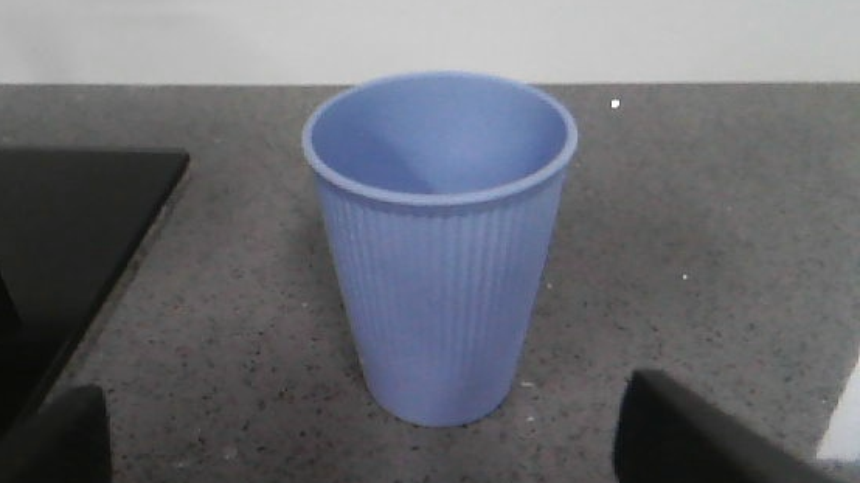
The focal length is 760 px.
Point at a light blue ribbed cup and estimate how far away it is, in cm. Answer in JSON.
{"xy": [441, 165], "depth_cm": 27.9}
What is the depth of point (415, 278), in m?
0.219
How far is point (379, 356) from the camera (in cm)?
25.7
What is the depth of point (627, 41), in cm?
50.6
